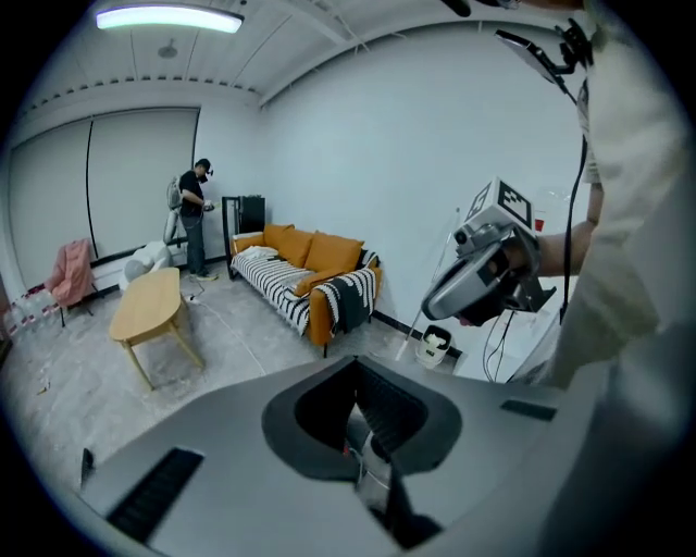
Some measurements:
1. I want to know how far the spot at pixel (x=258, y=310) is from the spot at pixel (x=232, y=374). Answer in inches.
28.0 inches
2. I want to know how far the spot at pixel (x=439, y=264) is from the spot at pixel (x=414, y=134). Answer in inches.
37.9 inches
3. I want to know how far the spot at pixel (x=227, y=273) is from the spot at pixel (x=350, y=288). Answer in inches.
80.5 inches
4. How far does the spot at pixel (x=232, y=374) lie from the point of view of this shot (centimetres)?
83.1 centimetres
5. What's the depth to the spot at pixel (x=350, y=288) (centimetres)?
99.0 centimetres
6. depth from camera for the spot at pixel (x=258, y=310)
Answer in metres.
1.460 metres
